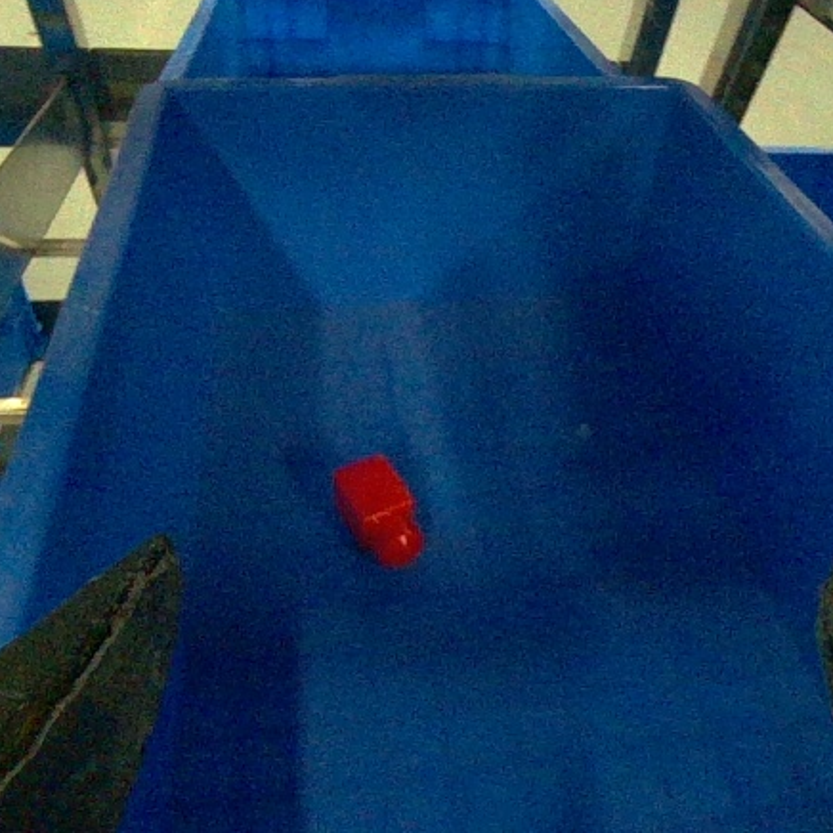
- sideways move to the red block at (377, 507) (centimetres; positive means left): 4.0
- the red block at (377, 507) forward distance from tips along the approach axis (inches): 9.5
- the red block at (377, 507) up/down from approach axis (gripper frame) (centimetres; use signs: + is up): -18.5
